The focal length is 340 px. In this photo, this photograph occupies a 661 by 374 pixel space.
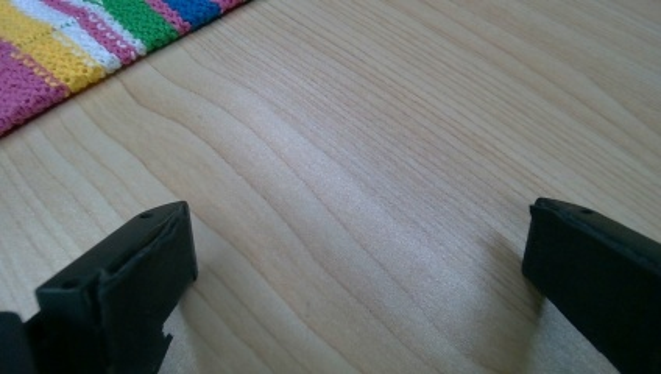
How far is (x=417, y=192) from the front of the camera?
109 millimetres

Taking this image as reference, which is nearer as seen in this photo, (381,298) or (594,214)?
(594,214)

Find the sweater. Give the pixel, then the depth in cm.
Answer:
(94, 47), 12.8 cm

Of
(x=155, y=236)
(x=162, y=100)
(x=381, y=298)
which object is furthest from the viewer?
(x=162, y=100)

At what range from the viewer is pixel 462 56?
0.448ft

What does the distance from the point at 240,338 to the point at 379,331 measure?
37 mm

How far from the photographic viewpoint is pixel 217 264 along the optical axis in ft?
0.32

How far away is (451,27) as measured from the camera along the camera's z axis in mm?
145

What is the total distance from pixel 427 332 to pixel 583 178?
0.246 feet

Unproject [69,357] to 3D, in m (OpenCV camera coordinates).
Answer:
(-0.039, 0.026, 0.051)

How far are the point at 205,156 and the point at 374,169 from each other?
0.06 m

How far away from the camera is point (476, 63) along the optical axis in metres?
0.14

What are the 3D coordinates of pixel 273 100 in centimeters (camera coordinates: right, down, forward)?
(-2.1, -3.2, 12.5)

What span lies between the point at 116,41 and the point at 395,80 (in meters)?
0.11

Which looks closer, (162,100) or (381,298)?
(381,298)

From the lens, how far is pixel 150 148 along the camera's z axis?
4.55 inches

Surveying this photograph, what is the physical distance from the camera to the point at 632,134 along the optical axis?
0.12 m

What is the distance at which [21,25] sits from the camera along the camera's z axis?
133mm
